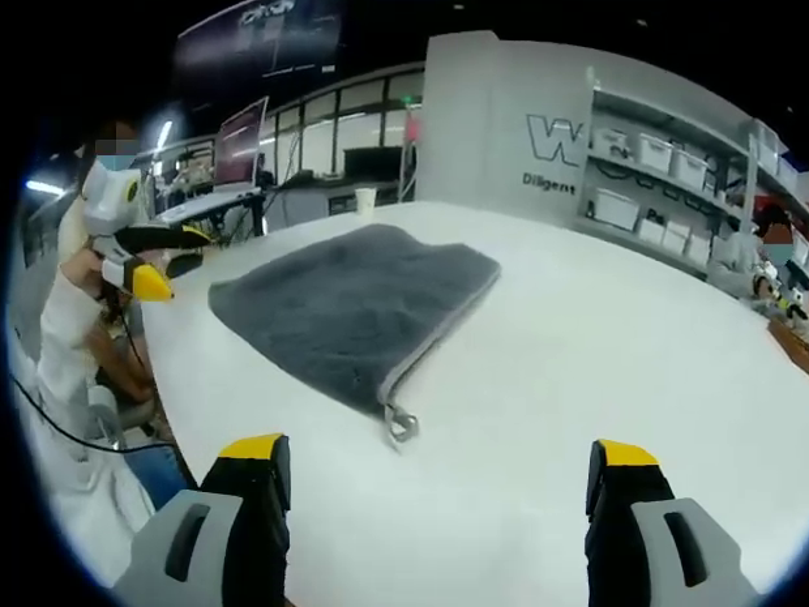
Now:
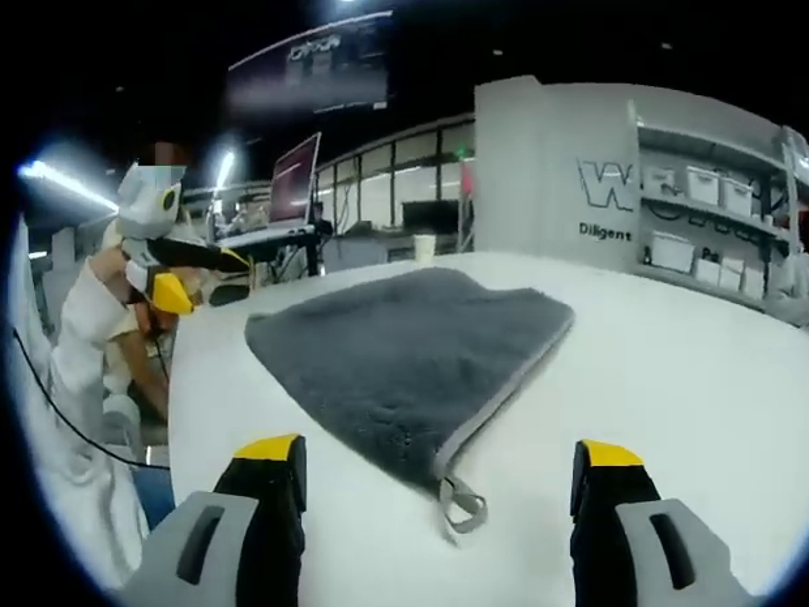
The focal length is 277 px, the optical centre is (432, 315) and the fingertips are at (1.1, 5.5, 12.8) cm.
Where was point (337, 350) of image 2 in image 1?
[294, 309]
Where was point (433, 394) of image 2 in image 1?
[376, 342]
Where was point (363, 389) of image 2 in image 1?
[319, 341]
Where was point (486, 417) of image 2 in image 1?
[416, 357]
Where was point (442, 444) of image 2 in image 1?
[384, 379]
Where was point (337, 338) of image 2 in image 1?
[292, 298]
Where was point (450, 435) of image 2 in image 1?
[390, 372]
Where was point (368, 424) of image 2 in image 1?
[325, 369]
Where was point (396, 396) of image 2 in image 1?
[347, 344]
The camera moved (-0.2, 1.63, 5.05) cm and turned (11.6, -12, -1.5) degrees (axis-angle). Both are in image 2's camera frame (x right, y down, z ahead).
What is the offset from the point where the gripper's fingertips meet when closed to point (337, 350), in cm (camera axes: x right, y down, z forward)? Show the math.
Match in image 1: (294, 309)
Lens distortion: too large to triangulate
Estimated depth ≈ 25.5 cm
Right of the camera ≈ -9.2 cm
Down from the camera ≈ 3.4 cm
From the fingertips = (right, down, depth) - fingertips = (-9.2, 3.4, 25.5) - (1.1, 5.5, 12.8) = (-10.3, -2.1, 12.7) cm
Is that point where the fingertips would close? no
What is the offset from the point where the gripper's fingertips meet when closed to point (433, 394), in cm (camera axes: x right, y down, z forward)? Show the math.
Match in image 1: (376, 342)
Lens distortion: small
With the camera's turn undone = (376, 342) rotated by (-11.6, 12, 1.5) degrees = (432, 399)
Shift in y = 399 - 394 = 5 px, too small to triangulate
Estimated depth ≈ 19.0 cm
Right of the camera ≈ 0.1 cm
Down from the camera ≈ 5.6 cm
From the fingertips = (right, down, depth) - fingertips = (0.1, 5.6, 19.0) - (1.1, 5.5, 12.8) = (-1.0, 0.1, 6.2) cm
Is that point where the fingertips would close? no
